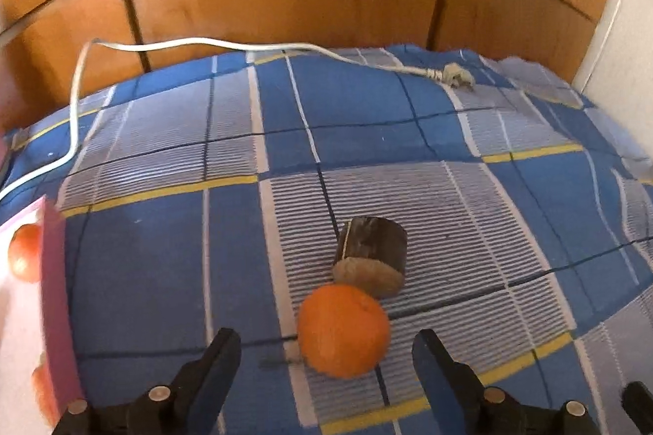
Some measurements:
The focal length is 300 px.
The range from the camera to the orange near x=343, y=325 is 112 mm.
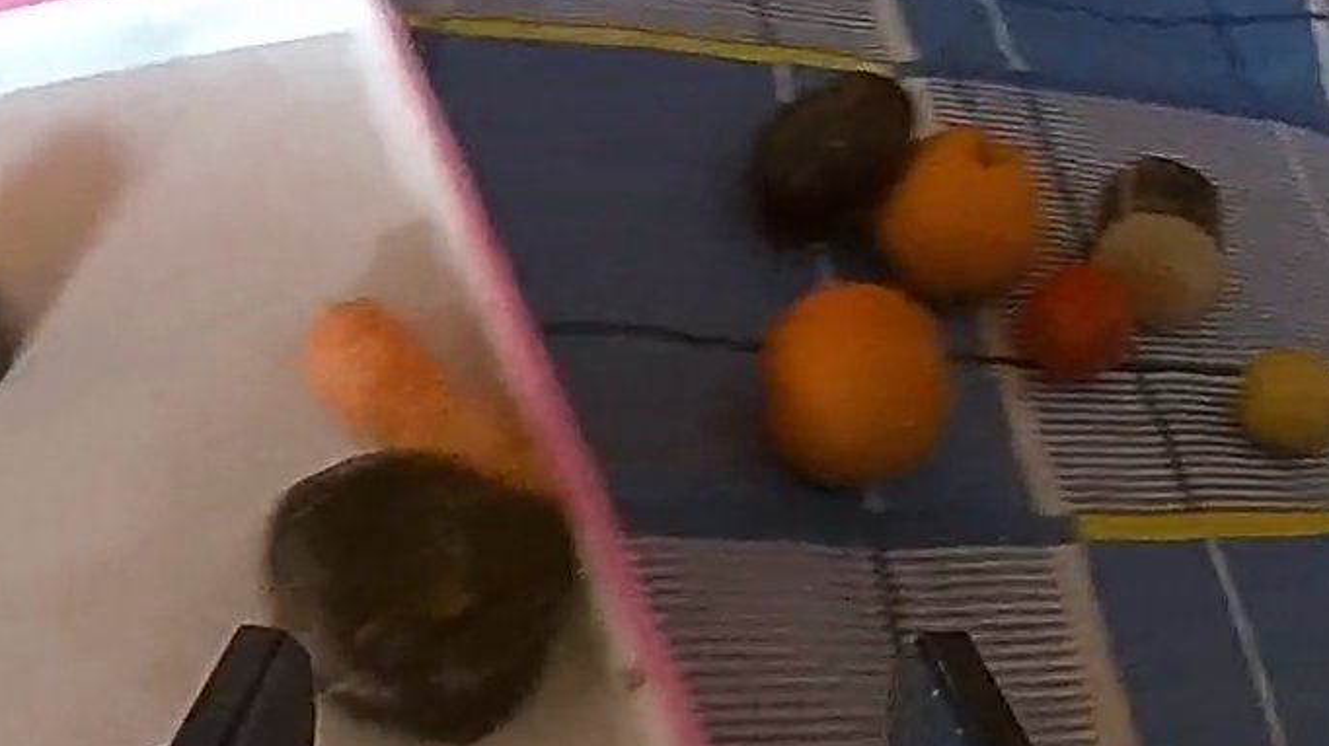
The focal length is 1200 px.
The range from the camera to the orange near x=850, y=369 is 214 mm.
